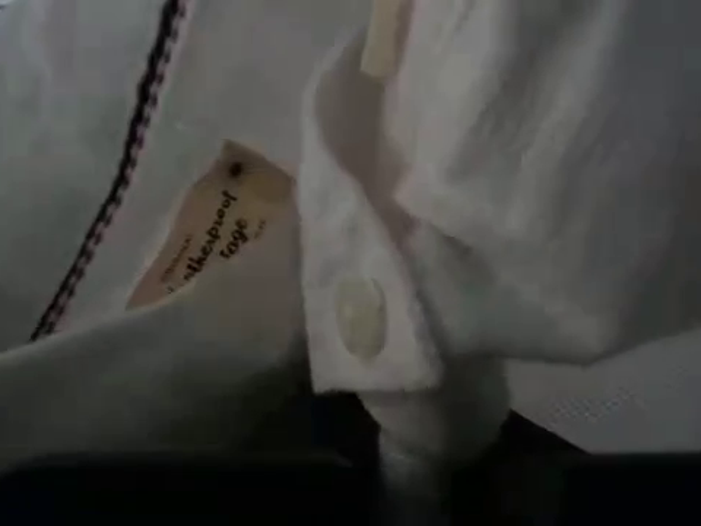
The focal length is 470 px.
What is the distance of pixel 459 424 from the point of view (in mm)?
64

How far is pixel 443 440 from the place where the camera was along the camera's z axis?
63 millimetres

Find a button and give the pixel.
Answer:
(357,316)

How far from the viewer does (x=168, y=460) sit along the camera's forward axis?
0.112 ft

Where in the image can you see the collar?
(430, 417)

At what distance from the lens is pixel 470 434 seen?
6.2 centimetres

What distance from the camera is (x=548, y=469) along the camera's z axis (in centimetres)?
3.9

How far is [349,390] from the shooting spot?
72 mm

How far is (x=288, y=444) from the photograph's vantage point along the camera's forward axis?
5.9 centimetres

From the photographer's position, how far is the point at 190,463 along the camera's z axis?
34 mm
